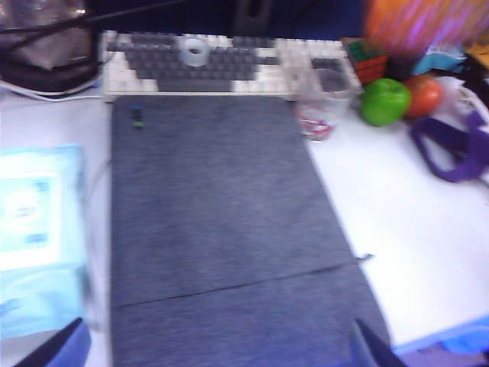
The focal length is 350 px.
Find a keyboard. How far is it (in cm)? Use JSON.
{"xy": [143, 64], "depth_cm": 54.2}
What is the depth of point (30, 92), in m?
0.49
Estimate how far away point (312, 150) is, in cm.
56.1
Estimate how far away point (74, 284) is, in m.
0.31
